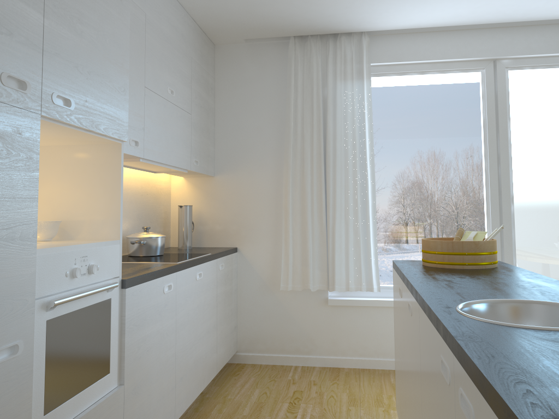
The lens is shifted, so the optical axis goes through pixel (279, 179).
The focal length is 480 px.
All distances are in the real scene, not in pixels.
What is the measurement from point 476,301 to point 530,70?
3.05 m

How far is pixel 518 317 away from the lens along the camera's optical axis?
1501 millimetres

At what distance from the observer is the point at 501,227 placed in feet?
8.61

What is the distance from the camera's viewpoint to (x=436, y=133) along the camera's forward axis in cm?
397

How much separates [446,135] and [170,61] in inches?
89.1

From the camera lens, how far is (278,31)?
3.92 metres

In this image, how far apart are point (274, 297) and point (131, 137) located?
6.48ft

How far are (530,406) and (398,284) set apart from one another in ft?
6.06

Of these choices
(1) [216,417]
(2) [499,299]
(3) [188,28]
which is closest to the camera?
(2) [499,299]

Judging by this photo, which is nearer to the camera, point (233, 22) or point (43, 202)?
point (43, 202)

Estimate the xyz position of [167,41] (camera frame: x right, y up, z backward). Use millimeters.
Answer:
(-729, 893, -3139)

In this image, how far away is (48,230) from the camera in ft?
6.57

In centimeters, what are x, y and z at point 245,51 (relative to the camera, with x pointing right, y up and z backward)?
(-29, 111, -417)

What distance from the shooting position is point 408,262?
9.00 feet

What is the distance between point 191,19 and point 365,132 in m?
1.60

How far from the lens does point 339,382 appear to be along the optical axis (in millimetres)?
3524

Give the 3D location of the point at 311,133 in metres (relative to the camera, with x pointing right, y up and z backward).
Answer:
(0.27, 0.37, -3.97)

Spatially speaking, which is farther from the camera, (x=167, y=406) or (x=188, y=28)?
(x=188, y=28)

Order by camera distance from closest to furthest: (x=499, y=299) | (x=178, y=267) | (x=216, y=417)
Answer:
(x=499, y=299) < (x=178, y=267) < (x=216, y=417)

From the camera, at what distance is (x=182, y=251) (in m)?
3.62

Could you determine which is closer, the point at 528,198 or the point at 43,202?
the point at 43,202

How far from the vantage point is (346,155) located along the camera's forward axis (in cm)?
389

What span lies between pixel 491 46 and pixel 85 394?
3.68 meters
